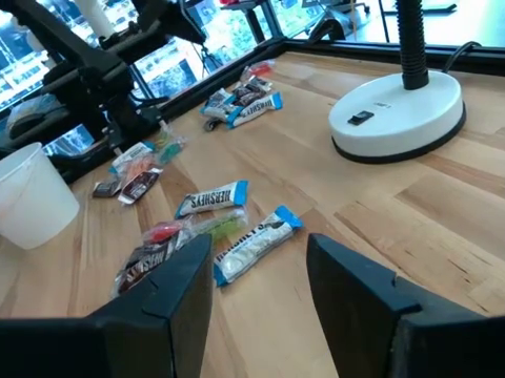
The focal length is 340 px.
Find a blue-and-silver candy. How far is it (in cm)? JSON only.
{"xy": [251, 242], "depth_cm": 29.8}
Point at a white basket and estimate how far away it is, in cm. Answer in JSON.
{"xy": [15, 200], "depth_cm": 48.7}
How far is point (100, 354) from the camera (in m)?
0.035
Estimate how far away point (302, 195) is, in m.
0.340
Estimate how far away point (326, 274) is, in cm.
8.9
